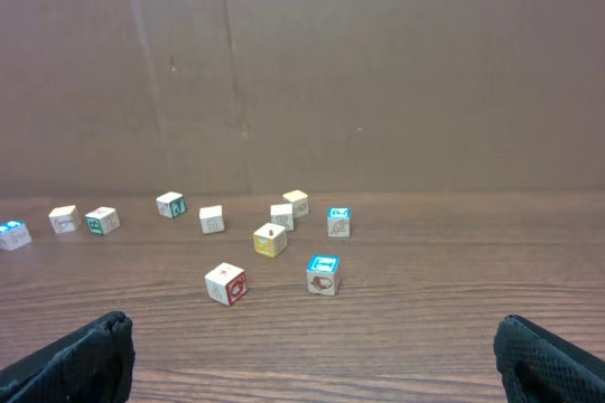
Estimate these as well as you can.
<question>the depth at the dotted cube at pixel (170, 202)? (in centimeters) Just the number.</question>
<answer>56.5</answer>
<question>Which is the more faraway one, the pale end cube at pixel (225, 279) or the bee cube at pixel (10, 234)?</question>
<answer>bee cube</answer>
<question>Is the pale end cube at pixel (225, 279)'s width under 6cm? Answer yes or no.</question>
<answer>yes</answer>
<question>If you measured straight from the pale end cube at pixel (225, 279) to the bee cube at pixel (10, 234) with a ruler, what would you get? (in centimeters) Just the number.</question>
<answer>36.2</answer>
